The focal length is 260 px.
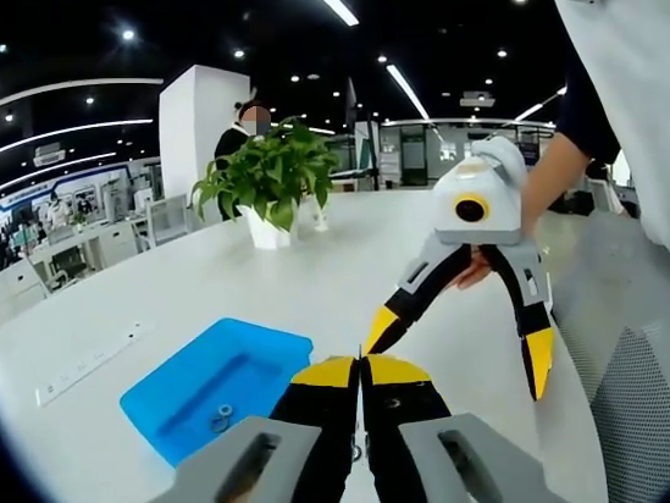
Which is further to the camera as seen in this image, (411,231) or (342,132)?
(342,132)

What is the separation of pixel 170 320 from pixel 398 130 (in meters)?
5.915

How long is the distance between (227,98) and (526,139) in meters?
5.928

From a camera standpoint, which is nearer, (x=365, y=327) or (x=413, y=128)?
(x=365, y=327)

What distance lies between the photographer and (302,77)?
11.812 feet

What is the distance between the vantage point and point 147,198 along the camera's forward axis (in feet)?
8.795

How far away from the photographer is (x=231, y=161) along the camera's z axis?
64.0 centimetres

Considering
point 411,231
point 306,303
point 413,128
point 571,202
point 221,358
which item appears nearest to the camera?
point 221,358

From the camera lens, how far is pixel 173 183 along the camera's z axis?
2933mm

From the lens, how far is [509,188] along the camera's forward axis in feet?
0.528

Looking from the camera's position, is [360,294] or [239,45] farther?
[239,45]

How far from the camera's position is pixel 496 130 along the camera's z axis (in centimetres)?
440.2

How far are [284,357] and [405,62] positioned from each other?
447.5 centimetres

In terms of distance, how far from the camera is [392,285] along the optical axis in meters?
0.424

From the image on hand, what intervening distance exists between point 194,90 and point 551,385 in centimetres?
364.0

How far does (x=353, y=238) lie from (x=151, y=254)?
2.389 feet

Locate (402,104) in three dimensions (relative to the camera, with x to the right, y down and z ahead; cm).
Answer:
(139.0, -315.5, 474.6)

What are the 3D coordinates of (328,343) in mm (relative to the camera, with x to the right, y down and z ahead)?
(-9, 111, 297)

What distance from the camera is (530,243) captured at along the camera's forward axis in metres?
0.164

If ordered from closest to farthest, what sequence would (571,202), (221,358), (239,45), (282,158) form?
(221,358) → (282,158) → (239,45) → (571,202)

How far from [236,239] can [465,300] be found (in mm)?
738

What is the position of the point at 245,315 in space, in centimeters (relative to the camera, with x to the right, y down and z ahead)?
(-13.8, 9.8, 37.1)

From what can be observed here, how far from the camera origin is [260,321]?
1.161ft
